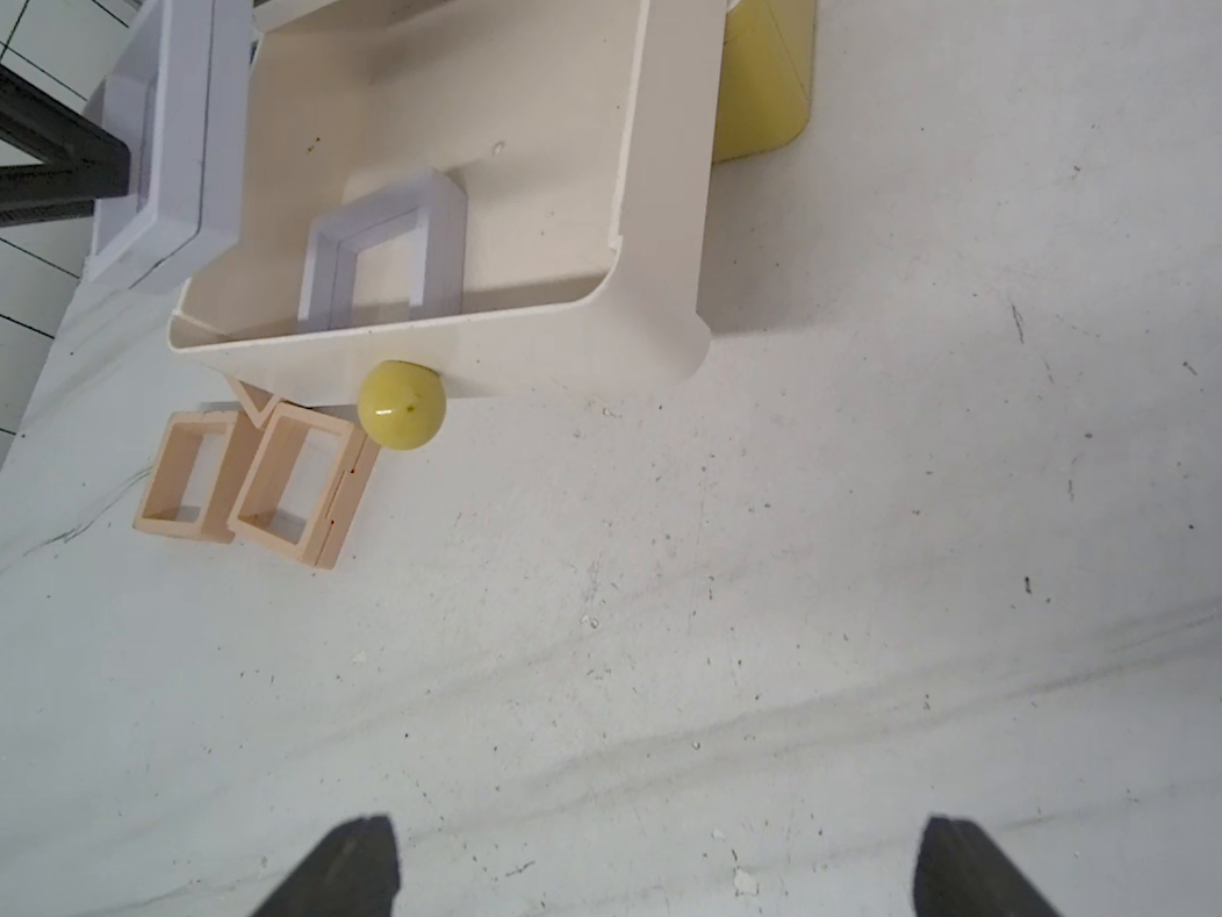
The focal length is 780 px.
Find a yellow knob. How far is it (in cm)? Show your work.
Location: (401, 395)
Edges: (358, 405), (445, 405)
Size in the image = 445 - 358 = 87 px
Actual size ≈ 2.8 cm
Depth = focal length × actual size / size in the image = 780 × 2.8 / 87 = 25.1 cm
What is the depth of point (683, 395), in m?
0.33
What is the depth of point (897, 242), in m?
0.31
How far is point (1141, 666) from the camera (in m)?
0.23
